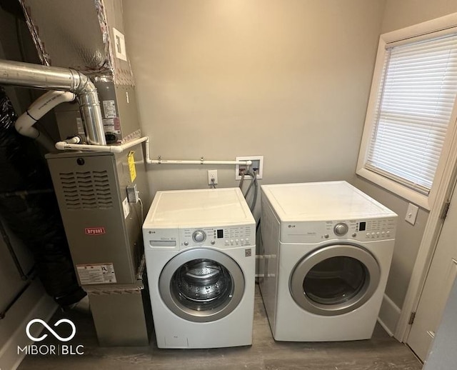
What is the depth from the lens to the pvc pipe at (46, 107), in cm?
123.4
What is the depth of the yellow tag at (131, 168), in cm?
148.8
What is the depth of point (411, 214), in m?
1.553
